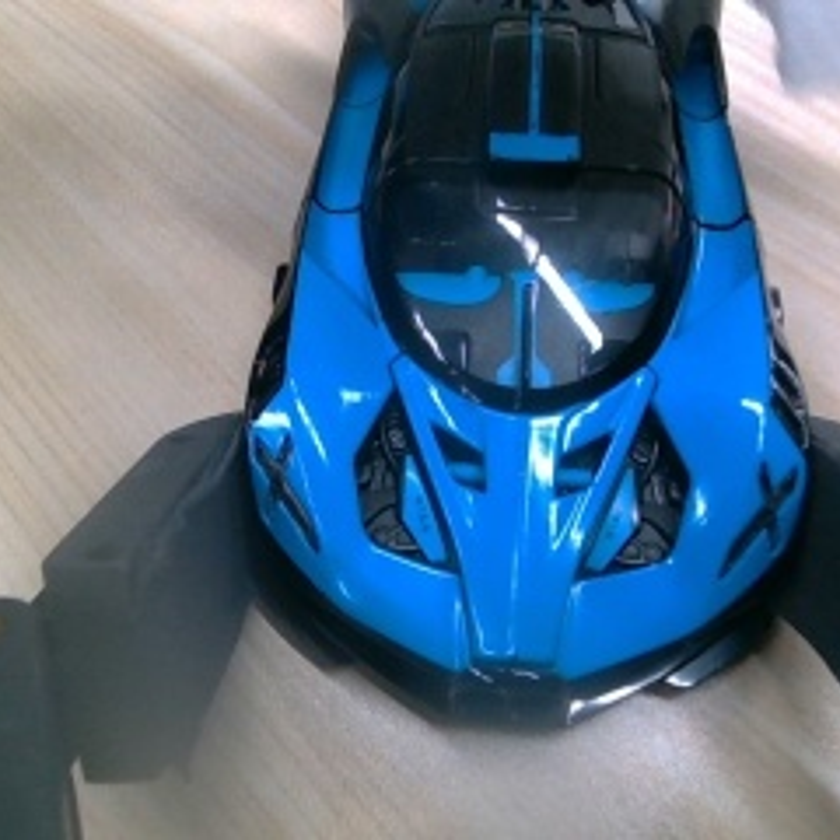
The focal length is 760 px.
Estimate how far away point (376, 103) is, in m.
0.099
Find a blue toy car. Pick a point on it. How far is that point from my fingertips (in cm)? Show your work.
Where the fingertips would meet: at (500, 463), depth ≈ 11.2 cm
Blue toy car: at (526, 411), depth ≈ 7.9 cm
Forward = object depth − fingertip depth = 7.9 − 11.2 = -3.3 cm
Right of the fingertips ≈ 0.0 cm
Down from the fingertips ≈ -0.7 cm
Distance = √(forward² + right² + down²) = √((-3.3)² + 0.0² + (-0.7)²) = 3.4 cm
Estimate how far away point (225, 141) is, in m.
0.150
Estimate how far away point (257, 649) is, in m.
0.100
